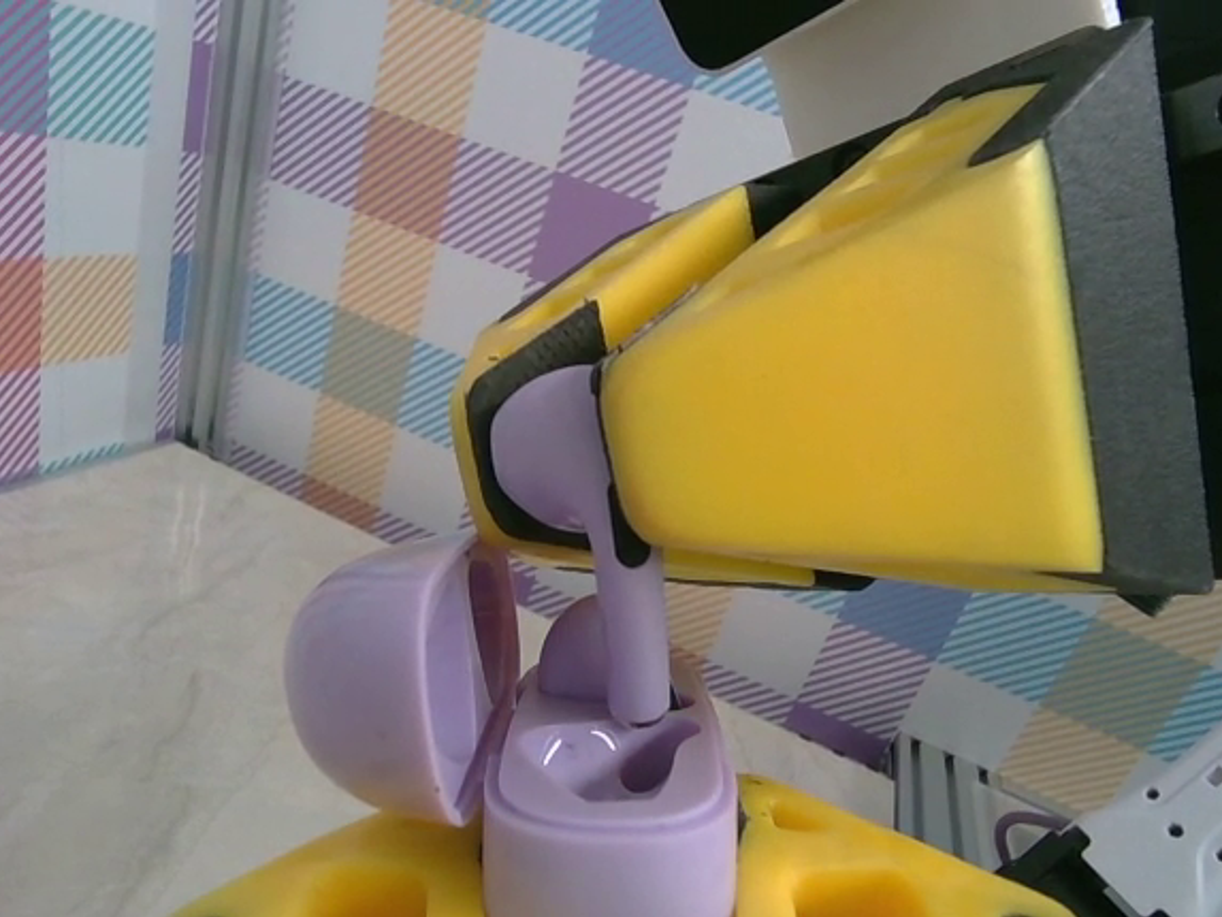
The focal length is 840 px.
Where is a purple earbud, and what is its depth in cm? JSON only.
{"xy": [634, 619], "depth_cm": 7.3}
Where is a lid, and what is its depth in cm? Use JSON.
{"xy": [374, 672], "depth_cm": 6.1}
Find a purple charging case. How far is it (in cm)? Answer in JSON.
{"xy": [608, 856], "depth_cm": 5.7}
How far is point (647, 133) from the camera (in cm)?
64.8
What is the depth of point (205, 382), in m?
0.819
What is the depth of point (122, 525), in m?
0.644
